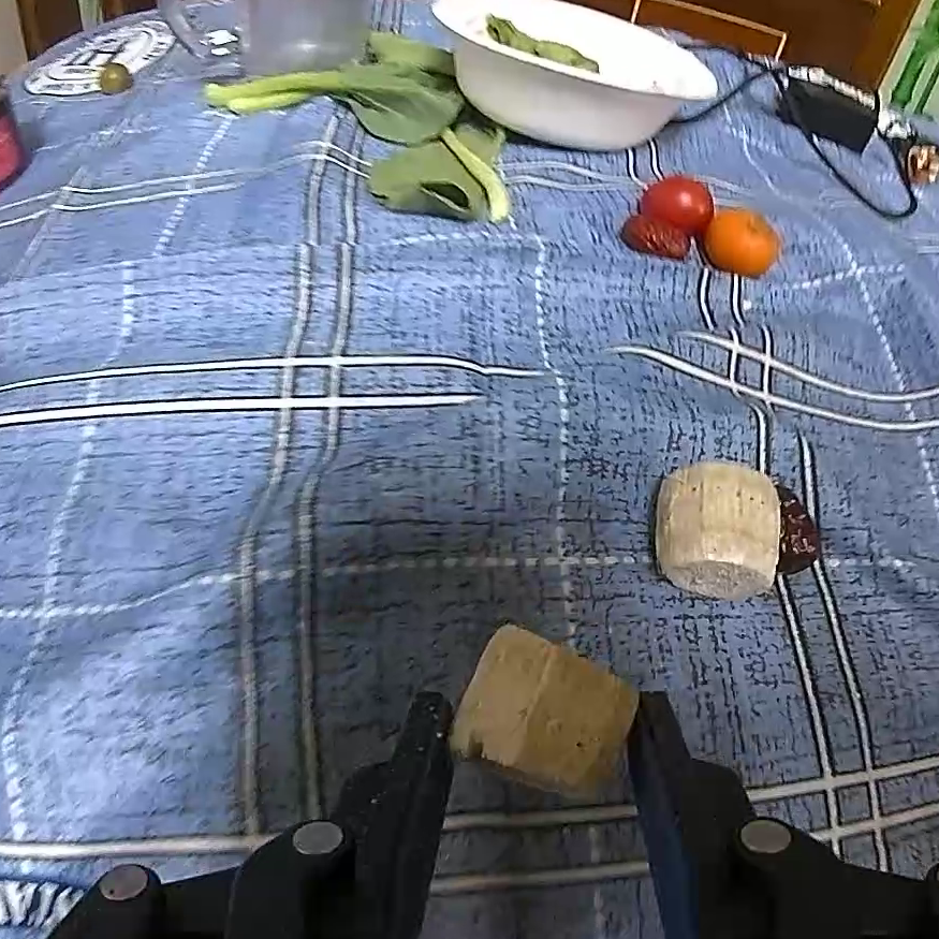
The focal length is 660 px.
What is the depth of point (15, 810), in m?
0.119
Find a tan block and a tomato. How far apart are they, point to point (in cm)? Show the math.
Tan block: at (545, 723), depth ≈ 10.3 cm
Tomato: at (676, 203), depth ≈ 25.7 cm
Offset in the image plane ≈ 18.5 cm
Depth offset = 25.7 - 10.3 = 15.4 cm
Distance = √(offset in the image plane² + depth offset²) = √(18.5² + 15.4²) = 24.1 cm
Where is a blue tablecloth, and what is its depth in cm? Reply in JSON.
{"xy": [223, 332], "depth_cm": 20.0}
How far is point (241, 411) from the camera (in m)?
0.189
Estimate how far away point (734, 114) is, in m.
0.366
